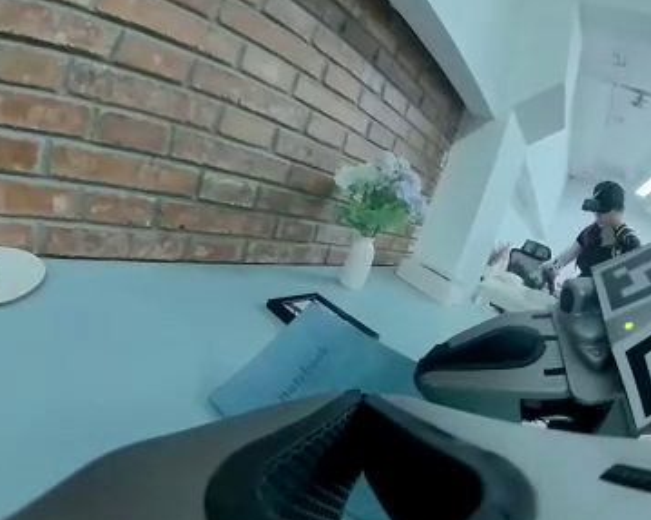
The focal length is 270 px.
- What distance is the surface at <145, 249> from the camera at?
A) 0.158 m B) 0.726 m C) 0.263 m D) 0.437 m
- D) 0.437 m
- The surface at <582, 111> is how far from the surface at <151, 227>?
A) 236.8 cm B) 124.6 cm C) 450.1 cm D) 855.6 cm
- C) 450.1 cm
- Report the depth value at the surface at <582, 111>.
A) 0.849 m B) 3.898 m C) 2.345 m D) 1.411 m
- C) 2.345 m
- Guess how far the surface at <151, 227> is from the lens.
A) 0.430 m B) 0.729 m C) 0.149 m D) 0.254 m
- A) 0.430 m
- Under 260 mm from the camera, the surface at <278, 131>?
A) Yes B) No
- B) No
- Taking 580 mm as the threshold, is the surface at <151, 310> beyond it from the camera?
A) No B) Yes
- A) No
